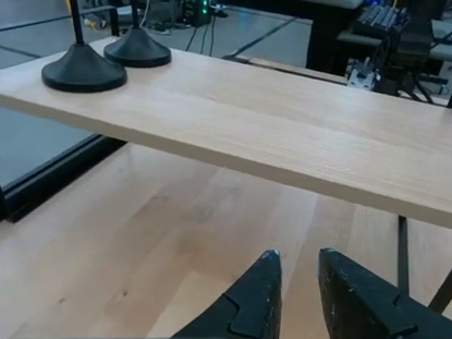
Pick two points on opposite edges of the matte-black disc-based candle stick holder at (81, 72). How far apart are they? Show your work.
Real size ≈ 4.8 cm
Edge pixels: (42, 80), (90, 46)
Size in pixels = sqrt((90 - 42)^2 + (80 - 46)^2) = 59 px
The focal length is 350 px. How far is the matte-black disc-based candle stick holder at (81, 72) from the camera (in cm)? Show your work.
Depth = focal length * real size / size in pixels = 350 * 4.8 / 59 = 28.5 cm
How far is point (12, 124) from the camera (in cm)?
217.1
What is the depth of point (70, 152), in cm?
43.9
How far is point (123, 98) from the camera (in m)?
0.29
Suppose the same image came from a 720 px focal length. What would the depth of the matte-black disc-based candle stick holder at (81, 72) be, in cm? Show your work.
Depth = focal length * real size / size in pixels = 720 * 4.8 / 59 = 58.6 cm
